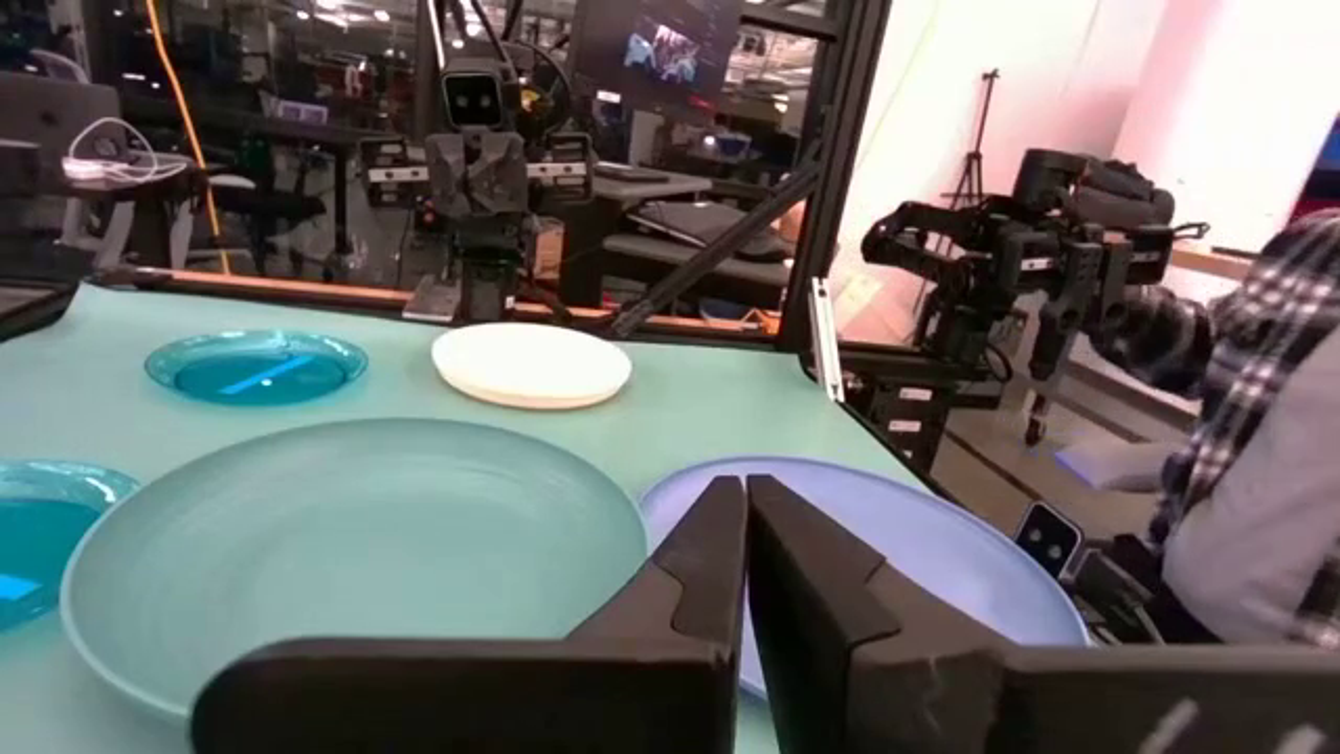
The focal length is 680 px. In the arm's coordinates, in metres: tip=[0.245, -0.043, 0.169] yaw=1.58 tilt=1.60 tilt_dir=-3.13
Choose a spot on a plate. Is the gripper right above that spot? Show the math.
Plate: at (384, 526)
Where the gripper would land: below the picture
Offset right in the picture ≈ -0.152 m
Offset up in the picture ≈ 0.248 m
Picture right, in the arm's axes = (cos(yaw), sin(yaw)) = (cos(1.58), sin(1.58)) = (-0.009, 1.000)
Picture up, in the arm's axes = (-sin(yaw), cos(yaw)) = (-1.000, -0.009)
Move = offset right * picture right + offset up * picture up = -0.152 * (-0.009, 1.000) + 0.248 * (-1.000, -0.009) = (-0.247, -0.154) m
Goal = tip + move = (0.245, -0.043) + (-0.247, -0.154) = (-0.002, -0.197) m
Length of the move = sqrt((-0.247)^2 + (-0.154)^2) = 0.291 m
Lined up (within 0.02 m)? 0.291 >= 0.02, so no
